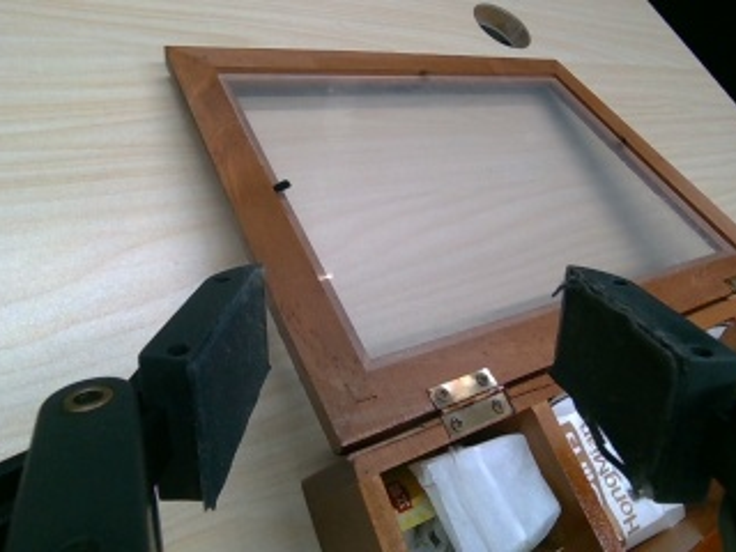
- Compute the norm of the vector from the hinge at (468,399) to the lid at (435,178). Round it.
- 0.15 m.
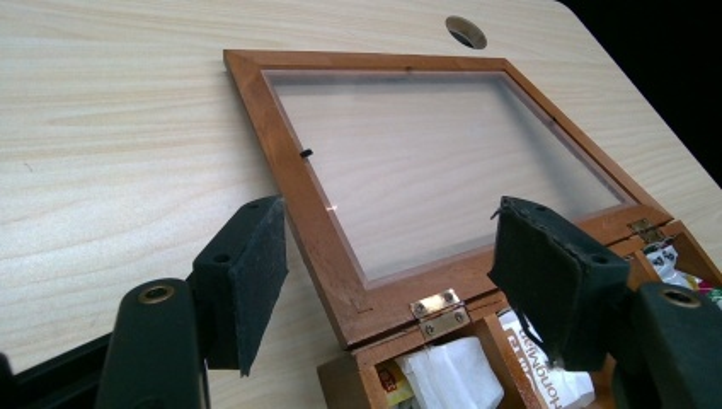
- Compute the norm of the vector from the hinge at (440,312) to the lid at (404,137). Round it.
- 0.15 m.
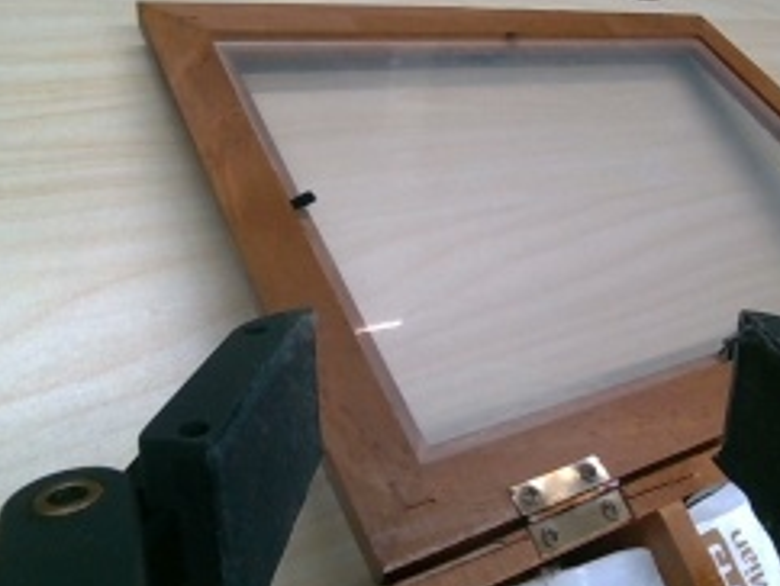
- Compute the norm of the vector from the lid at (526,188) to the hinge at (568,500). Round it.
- 0.14 m.
